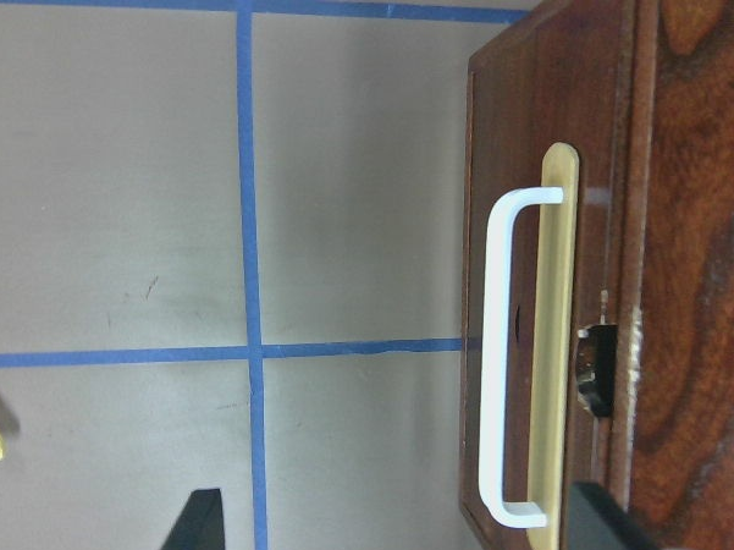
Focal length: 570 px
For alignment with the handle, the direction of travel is right.
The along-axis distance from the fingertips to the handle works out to 11.5 cm.
